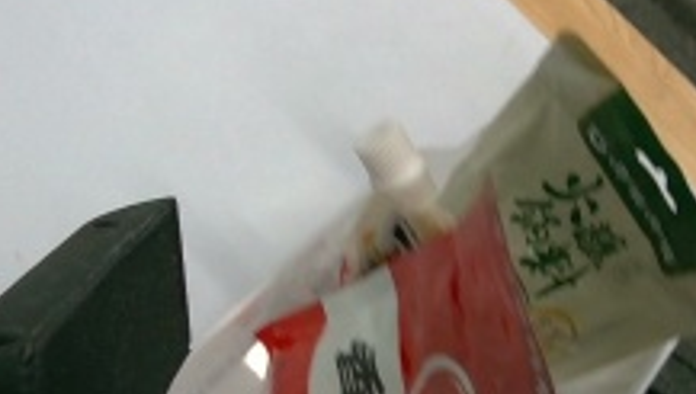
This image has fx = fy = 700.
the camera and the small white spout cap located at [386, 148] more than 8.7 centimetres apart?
Yes.
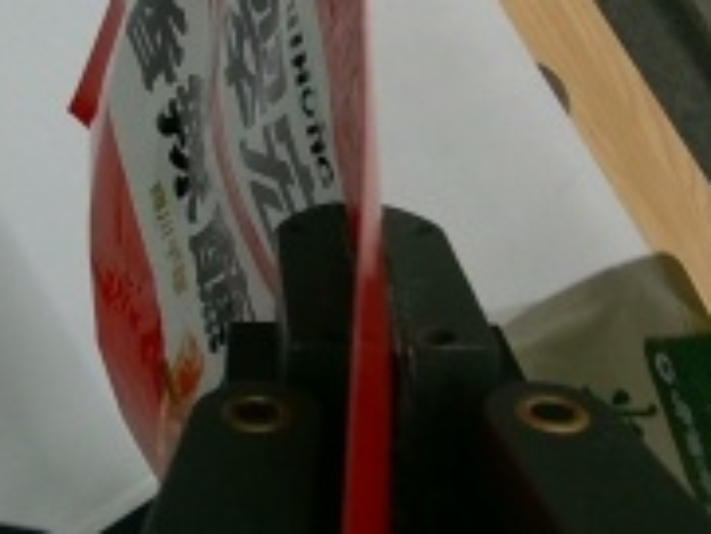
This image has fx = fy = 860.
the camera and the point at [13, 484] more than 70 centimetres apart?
No.
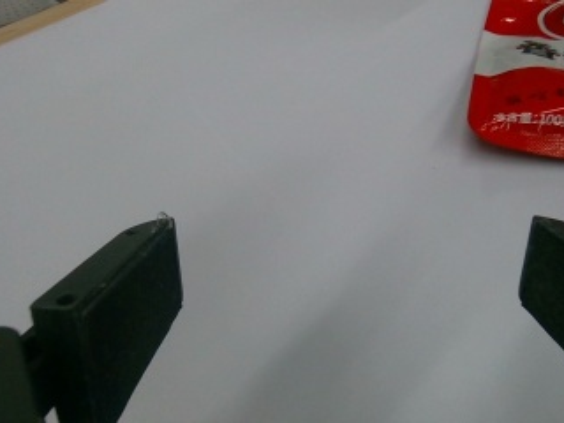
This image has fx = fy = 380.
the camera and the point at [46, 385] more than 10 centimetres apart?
No.
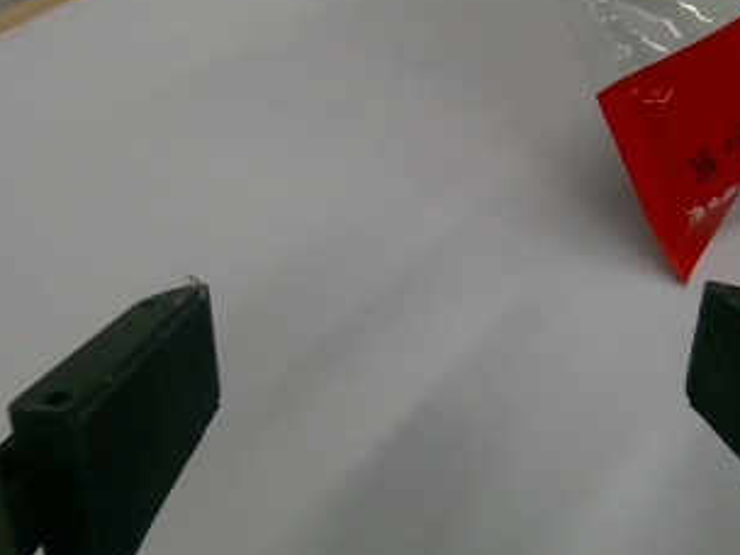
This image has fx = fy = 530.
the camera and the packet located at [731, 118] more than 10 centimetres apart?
Yes.
